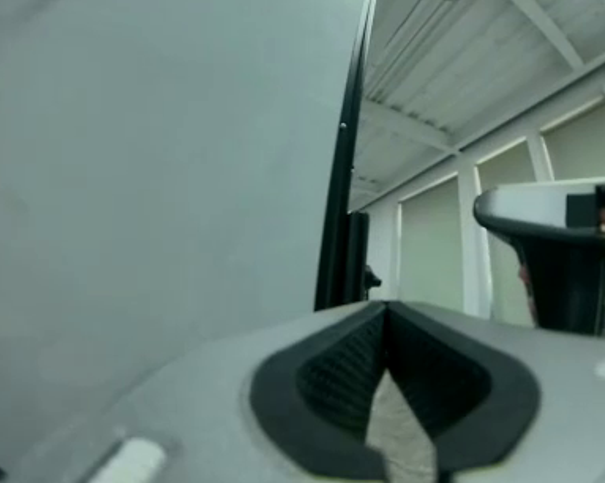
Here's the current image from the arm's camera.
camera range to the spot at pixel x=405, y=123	2033 millimetres.
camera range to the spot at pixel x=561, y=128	1100 millimetres.
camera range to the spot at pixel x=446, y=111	1793 millimetres.
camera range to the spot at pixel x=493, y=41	923 millimetres.
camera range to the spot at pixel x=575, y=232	68 millimetres.
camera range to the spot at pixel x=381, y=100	1894 millimetres.
